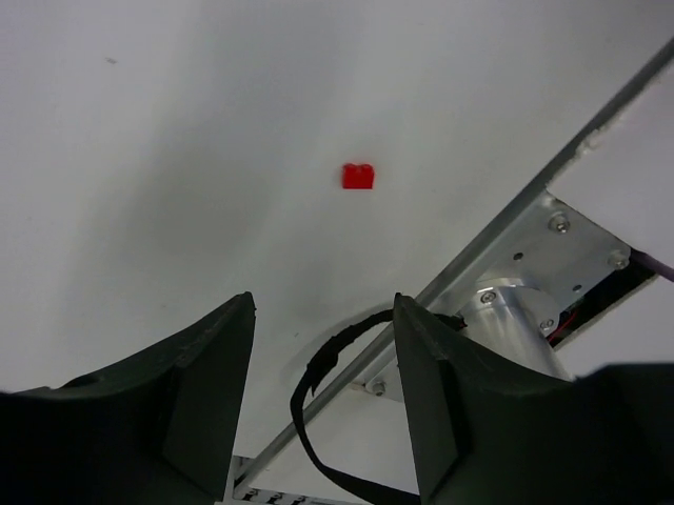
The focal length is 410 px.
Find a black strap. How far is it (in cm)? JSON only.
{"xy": [321, 362], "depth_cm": 27.7}
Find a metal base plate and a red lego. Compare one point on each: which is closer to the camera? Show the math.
Metal base plate: pixel (549, 251), depth ≈ 24.0 cm
Red lego: pixel (358, 176), depth ≈ 21.0 cm
Depths: 21.0 < 24.0
Answer: red lego
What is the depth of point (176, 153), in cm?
19.9
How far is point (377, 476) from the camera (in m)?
0.436
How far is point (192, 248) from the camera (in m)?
0.236
